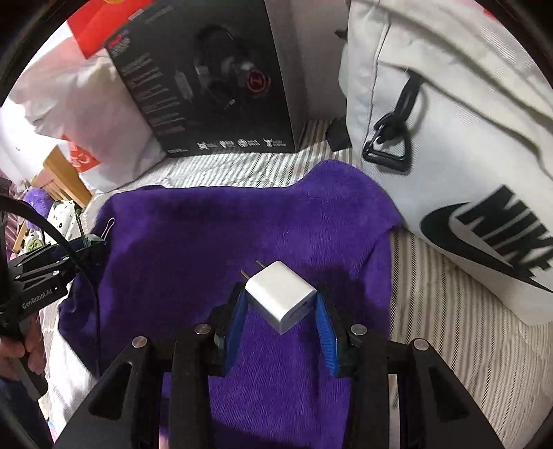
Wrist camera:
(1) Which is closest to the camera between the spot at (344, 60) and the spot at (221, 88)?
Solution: the spot at (344, 60)
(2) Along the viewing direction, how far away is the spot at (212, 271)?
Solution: 17.6 centimeters
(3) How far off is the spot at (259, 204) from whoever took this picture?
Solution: 17.3 centimeters
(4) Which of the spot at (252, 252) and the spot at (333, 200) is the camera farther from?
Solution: the spot at (252, 252)
